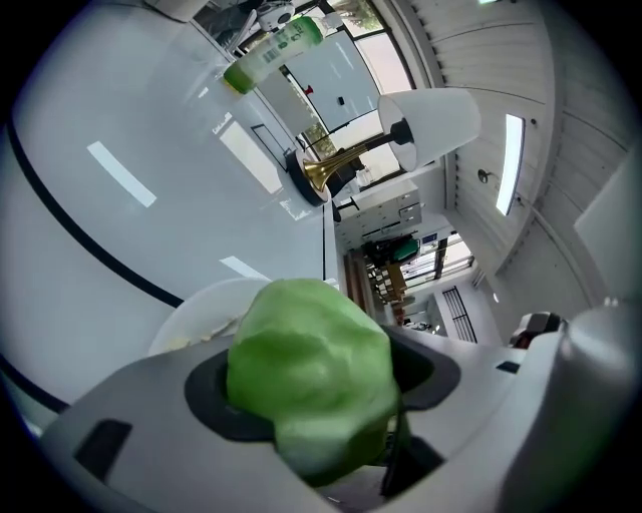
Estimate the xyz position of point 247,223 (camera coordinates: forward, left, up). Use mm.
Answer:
(135, 73, 30)

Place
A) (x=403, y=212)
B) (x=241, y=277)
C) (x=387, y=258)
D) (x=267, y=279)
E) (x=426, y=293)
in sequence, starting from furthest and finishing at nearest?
(x=426, y=293) → (x=387, y=258) → (x=403, y=212) → (x=267, y=279) → (x=241, y=277)

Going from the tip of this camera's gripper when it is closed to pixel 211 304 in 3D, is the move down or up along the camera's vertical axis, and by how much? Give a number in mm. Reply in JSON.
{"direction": "up", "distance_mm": 23}

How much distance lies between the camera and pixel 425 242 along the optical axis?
377.8cm

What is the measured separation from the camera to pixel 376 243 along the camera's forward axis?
128.31 inches

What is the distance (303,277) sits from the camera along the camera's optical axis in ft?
0.619

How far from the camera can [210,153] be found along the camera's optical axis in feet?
0.359

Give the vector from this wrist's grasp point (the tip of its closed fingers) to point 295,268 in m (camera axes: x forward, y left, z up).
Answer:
(0.071, 0.042, 0.038)

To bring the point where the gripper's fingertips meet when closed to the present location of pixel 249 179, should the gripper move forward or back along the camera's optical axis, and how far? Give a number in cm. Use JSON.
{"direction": "forward", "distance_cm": 4.4}

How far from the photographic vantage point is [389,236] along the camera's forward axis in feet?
10.294

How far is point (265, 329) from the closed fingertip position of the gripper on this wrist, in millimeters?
54

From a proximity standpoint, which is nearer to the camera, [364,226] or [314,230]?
[314,230]

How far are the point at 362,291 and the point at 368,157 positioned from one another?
8.494 ft

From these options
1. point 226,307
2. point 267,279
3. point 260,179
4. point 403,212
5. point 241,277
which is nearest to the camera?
point 226,307

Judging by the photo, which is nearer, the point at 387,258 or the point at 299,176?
the point at 299,176

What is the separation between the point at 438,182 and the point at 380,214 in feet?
5.072

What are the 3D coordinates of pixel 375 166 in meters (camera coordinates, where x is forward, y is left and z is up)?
(2.244, -0.870, 1.474)

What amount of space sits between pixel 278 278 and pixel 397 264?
379.8 cm

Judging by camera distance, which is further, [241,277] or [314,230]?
[314,230]

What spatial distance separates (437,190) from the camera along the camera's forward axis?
2.696 meters

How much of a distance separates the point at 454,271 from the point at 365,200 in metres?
5.348

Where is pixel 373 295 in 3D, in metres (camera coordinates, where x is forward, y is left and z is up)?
(3.362, -1.167, -0.931)

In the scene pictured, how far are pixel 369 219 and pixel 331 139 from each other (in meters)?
1.675

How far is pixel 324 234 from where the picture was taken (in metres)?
0.302

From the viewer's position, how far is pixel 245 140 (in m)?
0.163

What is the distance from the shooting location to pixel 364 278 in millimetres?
3120

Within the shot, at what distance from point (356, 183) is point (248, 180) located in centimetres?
256.2
